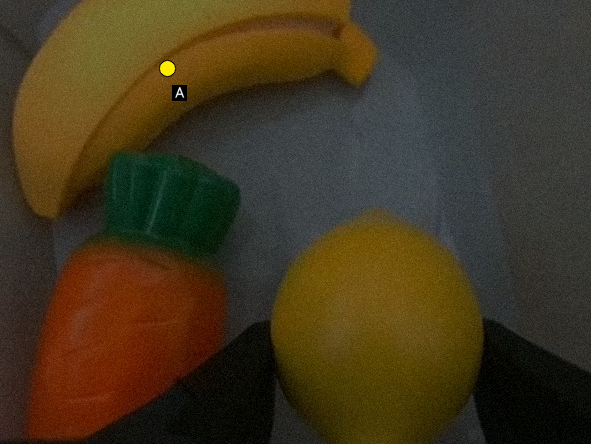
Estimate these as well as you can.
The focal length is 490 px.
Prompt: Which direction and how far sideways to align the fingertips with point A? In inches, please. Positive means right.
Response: -1.8

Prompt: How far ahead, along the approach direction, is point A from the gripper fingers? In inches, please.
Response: 0.9

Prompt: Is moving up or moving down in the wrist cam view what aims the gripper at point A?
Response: up

